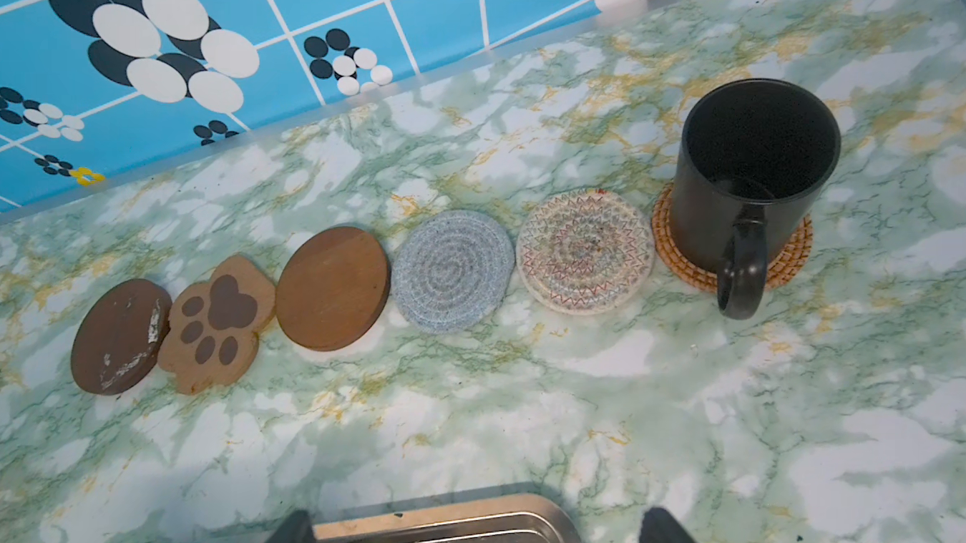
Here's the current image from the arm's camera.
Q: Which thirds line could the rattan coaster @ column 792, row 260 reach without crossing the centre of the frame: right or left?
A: Right
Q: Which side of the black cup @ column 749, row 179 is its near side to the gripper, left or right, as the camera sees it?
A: Left
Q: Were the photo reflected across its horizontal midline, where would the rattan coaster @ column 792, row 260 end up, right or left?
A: Right
